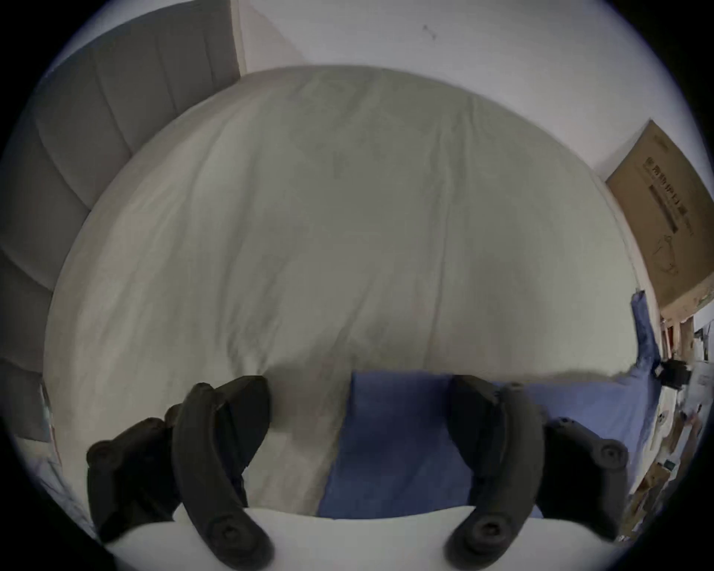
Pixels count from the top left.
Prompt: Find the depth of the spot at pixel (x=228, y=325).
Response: about 10.1 centimeters

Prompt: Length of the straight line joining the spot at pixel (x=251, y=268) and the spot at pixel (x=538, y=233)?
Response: about 23.9 centimeters

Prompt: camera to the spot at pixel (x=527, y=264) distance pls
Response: about 13.2 centimeters

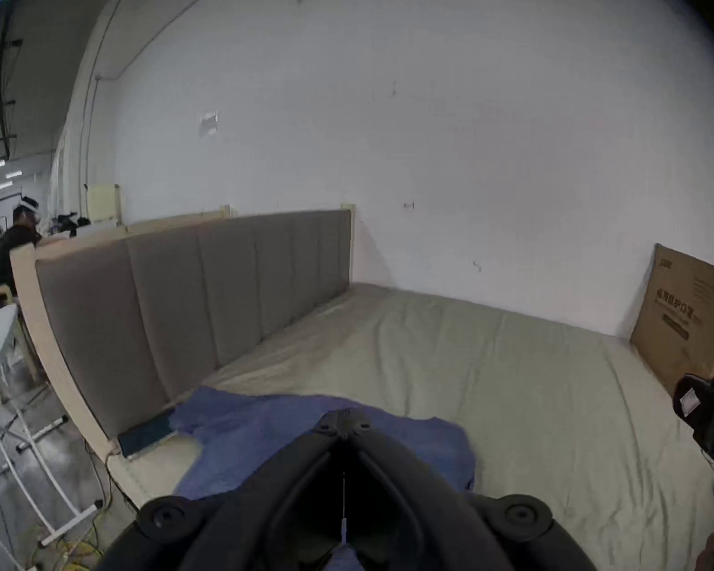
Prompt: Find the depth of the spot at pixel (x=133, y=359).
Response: about 33.1 centimeters

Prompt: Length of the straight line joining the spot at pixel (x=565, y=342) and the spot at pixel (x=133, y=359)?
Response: about 126.5 centimeters

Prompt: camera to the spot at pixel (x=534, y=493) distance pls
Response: about 25.8 centimeters

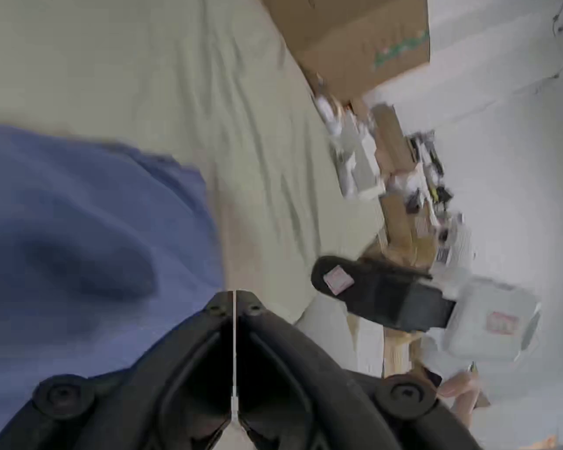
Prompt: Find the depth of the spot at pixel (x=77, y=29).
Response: about 12.0 centimeters

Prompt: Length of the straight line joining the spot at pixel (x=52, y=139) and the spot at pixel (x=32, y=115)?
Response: about 2.6 centimeters

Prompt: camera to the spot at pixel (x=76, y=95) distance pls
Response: about 12.5 centimeters

